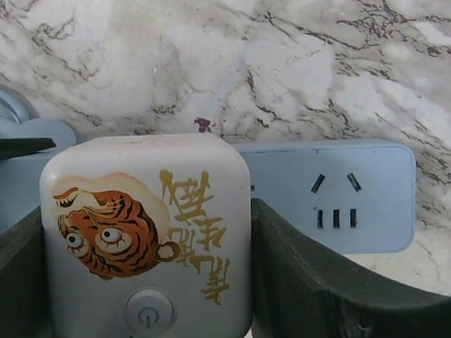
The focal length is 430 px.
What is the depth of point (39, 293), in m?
0.112
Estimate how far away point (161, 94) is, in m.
0.232
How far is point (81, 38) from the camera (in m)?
0.245
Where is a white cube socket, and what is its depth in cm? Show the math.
Pixel: (147, 213)
Opposite edges: (46, 246), (250, 239)
Apparent size = √((250 − 46)² + (246 − 239)²) = 204 px
True size ≈ 5.4 cm
Distance from the camera = focal length × true size ÷ apparent size = 430 × 5.4 ÷ 204 = 11.4 cm
